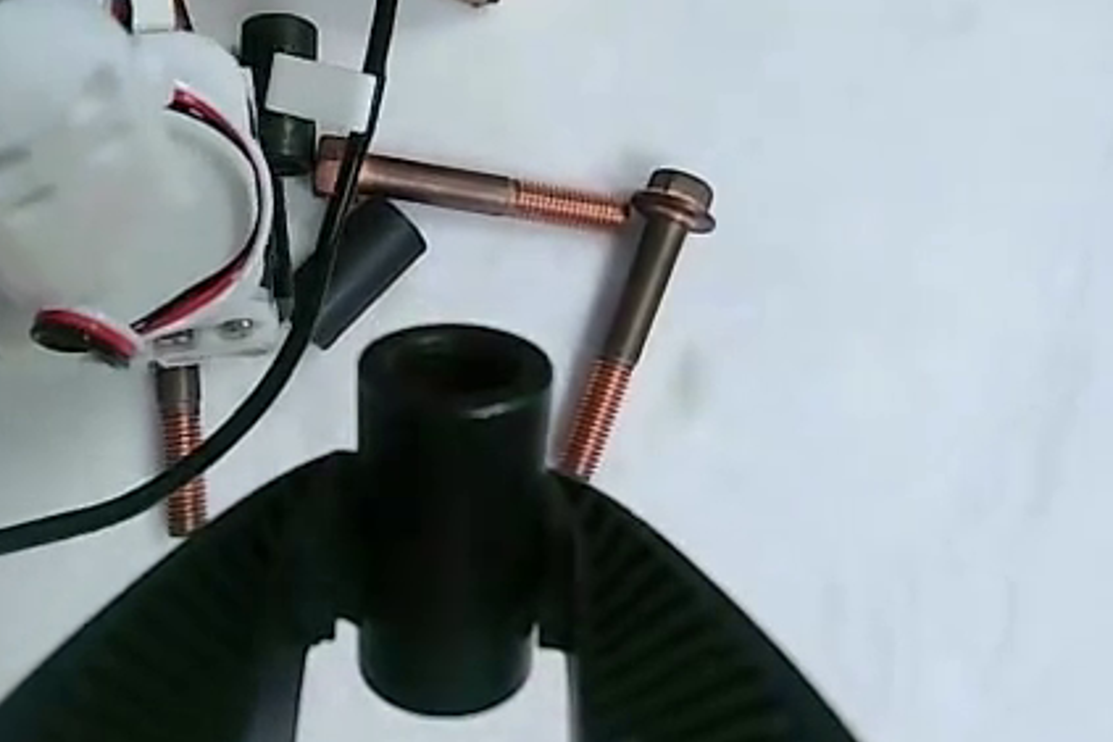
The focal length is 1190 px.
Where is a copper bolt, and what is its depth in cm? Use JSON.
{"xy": [677, 203], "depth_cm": 26.4}
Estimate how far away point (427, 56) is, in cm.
28.1
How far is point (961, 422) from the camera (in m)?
0.276
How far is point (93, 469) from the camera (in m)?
0.263
